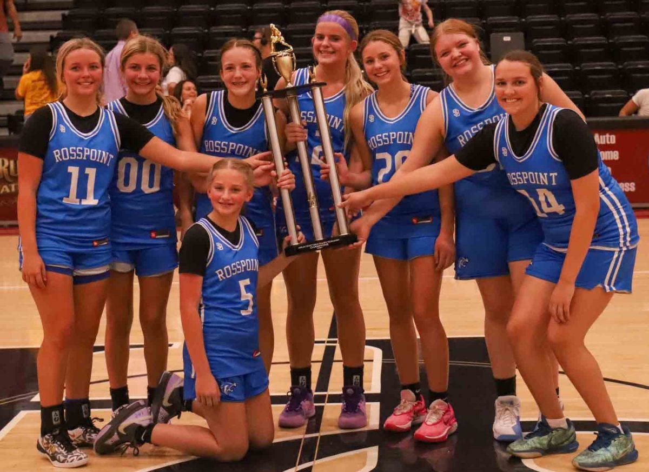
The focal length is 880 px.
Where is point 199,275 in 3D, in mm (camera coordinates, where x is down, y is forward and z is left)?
(146, 3260, 460)

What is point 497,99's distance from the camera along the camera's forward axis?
327cm

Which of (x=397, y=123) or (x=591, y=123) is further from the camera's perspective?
(x=591, y=123)

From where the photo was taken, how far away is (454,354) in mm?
4719

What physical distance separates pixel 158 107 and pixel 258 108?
41 cm

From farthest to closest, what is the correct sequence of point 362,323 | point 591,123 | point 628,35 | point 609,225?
point 628,35, point 591,123, point 362,323, point 609,225

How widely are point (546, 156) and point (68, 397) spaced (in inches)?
82.4

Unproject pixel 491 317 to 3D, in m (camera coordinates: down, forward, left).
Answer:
(0.33, 3.53, -0.67)

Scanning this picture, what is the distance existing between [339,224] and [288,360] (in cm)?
148

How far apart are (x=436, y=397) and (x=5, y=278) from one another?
4.60m

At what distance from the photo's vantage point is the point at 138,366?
4656 millimetres

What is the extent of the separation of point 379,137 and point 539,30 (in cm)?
838

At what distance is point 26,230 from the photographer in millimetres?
3254

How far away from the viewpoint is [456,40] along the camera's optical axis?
3.36m

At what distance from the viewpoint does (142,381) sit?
4.40 m

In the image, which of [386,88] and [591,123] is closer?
[386,88]

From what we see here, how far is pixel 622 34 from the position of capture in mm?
11359

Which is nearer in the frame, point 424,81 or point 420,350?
point 420,350

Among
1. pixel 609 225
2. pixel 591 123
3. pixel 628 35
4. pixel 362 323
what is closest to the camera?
pixel 609 225

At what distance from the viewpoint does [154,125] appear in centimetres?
359

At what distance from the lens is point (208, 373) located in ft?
10.6

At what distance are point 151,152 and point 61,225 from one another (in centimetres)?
45

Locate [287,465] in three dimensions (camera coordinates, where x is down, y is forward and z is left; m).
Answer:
(0.85, 3.27, 0.14)
